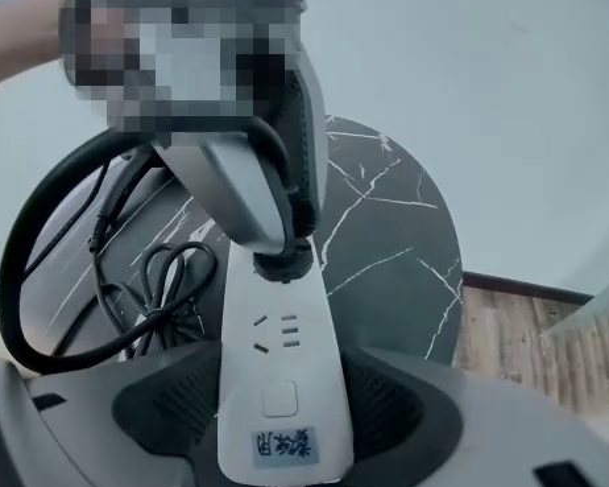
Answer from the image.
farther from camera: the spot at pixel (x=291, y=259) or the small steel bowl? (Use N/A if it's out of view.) N/A
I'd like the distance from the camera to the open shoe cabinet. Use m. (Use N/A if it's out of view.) N/A
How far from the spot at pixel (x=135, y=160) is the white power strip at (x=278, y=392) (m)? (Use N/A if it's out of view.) 0.298
